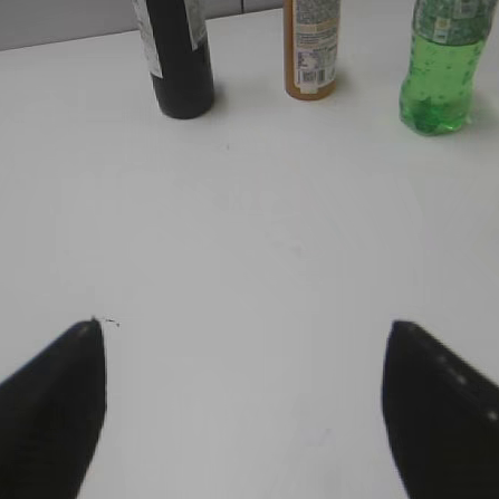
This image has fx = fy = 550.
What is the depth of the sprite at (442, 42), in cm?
39.7
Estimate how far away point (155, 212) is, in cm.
47.7
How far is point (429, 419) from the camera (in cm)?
9.6
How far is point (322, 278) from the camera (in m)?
0.417
